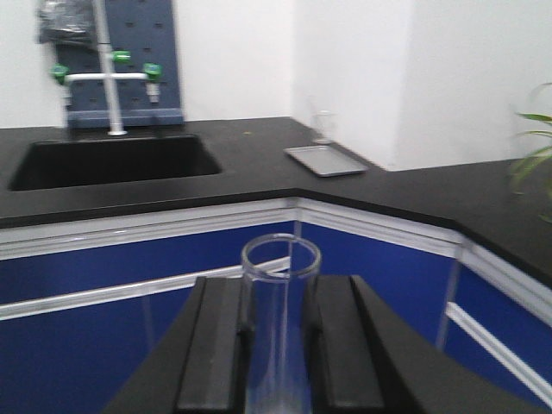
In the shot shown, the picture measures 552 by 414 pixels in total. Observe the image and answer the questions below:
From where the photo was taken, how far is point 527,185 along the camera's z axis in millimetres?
1089

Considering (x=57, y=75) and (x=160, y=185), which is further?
(x=57, y=75)

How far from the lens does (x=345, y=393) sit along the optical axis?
7.6cm

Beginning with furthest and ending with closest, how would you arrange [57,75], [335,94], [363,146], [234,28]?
[234,28]
[335,94]
[363,146]
[57,75]

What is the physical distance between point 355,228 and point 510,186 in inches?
16.27

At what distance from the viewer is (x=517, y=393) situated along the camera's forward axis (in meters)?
0.823

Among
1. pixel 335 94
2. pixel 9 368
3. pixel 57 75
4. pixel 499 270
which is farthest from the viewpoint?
pixel 335 94

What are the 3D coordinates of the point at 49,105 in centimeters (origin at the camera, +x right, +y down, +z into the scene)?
(-76.5, -29.5, 145.3)

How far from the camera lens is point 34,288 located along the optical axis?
92.3 cm

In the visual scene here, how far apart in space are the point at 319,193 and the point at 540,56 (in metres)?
0.765

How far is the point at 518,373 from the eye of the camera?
81.8 cm

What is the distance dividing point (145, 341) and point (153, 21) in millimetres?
1029

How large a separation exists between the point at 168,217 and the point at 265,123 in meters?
0.764

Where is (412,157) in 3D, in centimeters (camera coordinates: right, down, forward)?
(37.2, -9.6, 115.8)

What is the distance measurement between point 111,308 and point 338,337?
102.2cm

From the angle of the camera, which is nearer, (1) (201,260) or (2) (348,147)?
(1) (201,260)

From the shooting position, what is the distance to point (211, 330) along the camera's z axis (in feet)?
0.299

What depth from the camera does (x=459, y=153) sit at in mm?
1210

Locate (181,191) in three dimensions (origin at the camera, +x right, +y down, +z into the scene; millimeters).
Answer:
(-218, -4, 986)

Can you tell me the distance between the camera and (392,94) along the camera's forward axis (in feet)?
3.639

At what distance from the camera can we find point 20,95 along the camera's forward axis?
141.2 centimetres

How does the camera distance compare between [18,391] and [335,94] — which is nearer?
[18,391]

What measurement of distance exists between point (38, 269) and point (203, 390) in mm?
977
